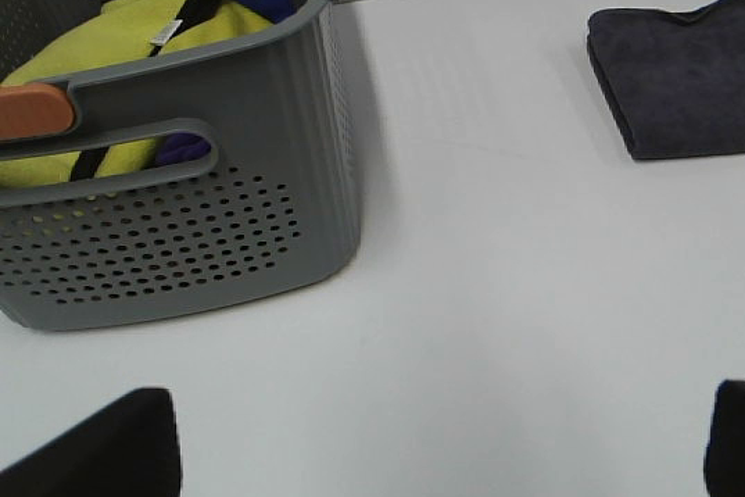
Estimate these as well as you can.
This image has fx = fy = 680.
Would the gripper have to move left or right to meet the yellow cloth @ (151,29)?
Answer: left
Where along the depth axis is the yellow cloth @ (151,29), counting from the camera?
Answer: 18.4 inches
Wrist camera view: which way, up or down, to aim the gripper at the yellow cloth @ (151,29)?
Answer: up
